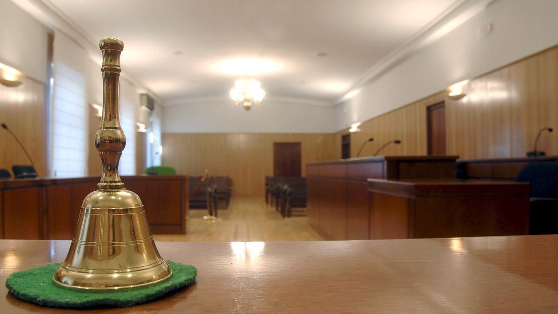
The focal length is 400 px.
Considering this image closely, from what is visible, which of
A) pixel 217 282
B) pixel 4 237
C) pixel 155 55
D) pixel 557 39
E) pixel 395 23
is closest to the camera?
pixel 217 282

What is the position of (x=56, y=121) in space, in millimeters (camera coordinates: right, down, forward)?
(-3595, -572, 6477)

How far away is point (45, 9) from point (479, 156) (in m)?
6.86

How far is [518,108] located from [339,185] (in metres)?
2.70

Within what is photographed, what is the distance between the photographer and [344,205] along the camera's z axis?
14.9 feet

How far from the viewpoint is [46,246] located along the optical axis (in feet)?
2.34

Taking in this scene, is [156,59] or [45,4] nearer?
[45,4]

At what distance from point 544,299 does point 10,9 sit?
22.2 feet

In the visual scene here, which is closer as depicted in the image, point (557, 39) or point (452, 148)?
point (557, 39)

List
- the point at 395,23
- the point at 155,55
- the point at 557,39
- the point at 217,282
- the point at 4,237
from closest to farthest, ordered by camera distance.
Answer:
the point at 217,282 < the point at 4,237 < the point at 557,39 < the point at 395,23 < the point at 155,55

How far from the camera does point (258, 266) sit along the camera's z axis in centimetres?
57

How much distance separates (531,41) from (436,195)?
3.84 m

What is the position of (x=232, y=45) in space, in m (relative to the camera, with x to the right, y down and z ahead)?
(-0.98, -2.34, 8.38)

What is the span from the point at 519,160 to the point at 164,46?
6686mm

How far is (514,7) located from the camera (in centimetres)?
529

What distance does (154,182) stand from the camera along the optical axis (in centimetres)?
589

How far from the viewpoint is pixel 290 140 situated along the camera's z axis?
1494 centimetres

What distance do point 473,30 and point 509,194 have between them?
15.2 feet

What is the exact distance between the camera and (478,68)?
612cm

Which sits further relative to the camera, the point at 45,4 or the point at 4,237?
the point at 45,4

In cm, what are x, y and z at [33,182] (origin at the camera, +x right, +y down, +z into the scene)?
(-215, 22, 350)

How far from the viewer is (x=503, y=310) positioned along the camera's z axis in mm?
390

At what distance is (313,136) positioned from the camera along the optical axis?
49.4ft
